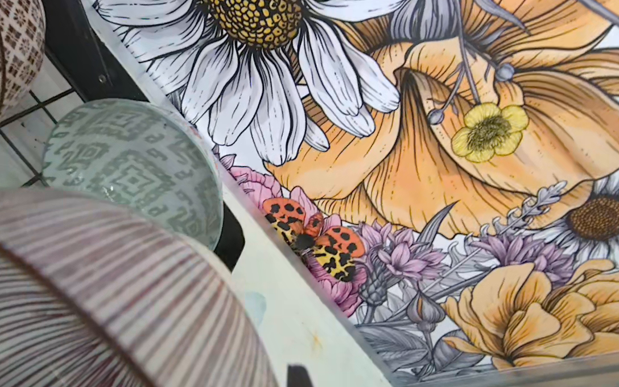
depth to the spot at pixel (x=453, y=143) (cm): 39.0
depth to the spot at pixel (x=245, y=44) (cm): 36.4
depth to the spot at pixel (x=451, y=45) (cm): 33.9
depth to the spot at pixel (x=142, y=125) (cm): 24.7
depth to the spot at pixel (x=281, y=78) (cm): 37.8
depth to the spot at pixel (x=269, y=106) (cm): 39.8
